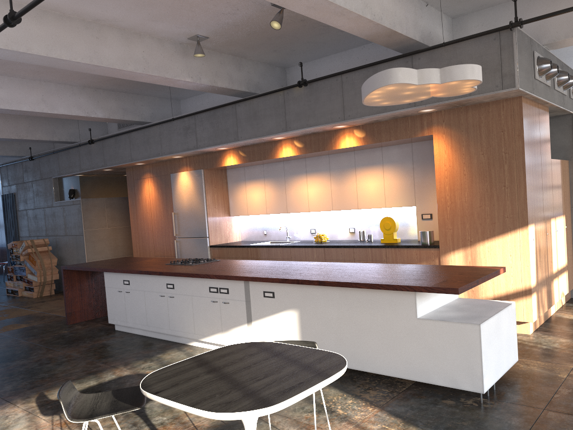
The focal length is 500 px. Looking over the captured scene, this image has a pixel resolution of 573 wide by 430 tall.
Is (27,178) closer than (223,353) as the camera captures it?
No

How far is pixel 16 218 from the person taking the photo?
13188 mm

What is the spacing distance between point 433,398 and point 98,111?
7.51m

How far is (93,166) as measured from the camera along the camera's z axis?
10501 millimetres

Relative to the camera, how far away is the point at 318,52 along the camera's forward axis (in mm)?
7546

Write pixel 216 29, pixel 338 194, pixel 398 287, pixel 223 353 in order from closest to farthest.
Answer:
pixel 223 353, pixel 398 287, pixel 216 29, pixel 338 194

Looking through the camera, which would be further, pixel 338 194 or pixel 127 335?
pixel 338 194

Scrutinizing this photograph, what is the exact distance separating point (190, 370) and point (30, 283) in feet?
34.6

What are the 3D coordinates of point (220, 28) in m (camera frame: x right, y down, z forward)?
(-1.10, -2.49, 6.24)

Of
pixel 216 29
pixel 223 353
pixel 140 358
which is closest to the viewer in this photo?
pixel 223 353

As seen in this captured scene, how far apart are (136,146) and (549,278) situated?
7.39m

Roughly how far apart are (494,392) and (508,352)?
0.41 m

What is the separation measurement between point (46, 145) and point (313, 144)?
959 centimetres

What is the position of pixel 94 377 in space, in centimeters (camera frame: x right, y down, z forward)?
(-228, 162, 530)

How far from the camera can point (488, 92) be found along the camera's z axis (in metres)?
5.26

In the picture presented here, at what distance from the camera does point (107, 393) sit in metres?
2.80

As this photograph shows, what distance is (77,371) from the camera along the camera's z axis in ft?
18.2

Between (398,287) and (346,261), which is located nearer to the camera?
(398,287)

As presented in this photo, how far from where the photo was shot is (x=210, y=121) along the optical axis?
318 inches

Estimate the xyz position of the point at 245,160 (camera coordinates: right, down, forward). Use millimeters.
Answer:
(-1037, -1089, 8326)

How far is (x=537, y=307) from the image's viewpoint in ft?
19.0

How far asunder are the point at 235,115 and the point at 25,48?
10.2ft

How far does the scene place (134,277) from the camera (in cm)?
691
